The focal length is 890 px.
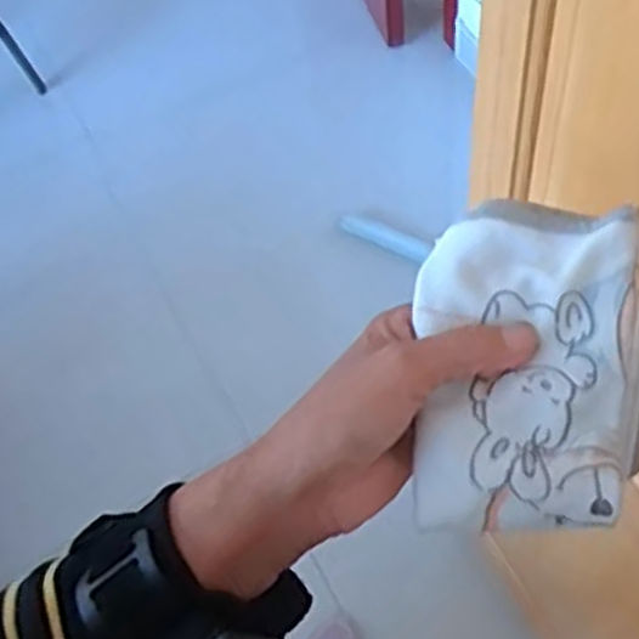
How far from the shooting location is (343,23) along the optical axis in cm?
205.1

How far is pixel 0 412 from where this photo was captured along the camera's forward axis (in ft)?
5.97

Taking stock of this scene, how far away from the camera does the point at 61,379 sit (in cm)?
187.6

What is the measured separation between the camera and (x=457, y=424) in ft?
1.22

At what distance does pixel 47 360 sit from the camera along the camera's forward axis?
1.92 meters

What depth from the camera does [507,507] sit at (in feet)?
1.18

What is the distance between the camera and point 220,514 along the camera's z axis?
37.3cm

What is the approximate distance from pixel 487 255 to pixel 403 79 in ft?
5.88

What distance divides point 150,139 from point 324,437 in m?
1.83

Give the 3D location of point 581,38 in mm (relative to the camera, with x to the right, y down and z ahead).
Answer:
(151, -162, 483)

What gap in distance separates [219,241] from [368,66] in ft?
1.76

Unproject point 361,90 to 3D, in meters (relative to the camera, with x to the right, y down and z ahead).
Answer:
(0.105, -0.550, 2.104)

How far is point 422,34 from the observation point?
2.04 meters

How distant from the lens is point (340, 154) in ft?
7.05

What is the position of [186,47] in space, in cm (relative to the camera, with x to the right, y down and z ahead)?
(-30.0, -64.0, 212.0)
